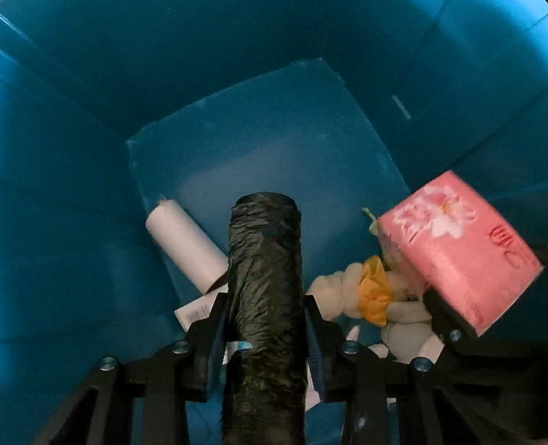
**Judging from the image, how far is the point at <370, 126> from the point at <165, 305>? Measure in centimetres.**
32.3 cm

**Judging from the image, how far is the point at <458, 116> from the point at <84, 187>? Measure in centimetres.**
34.3 cm

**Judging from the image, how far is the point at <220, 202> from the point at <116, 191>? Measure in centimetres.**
11.8 cm

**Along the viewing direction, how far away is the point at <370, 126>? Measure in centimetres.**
28.4 cm

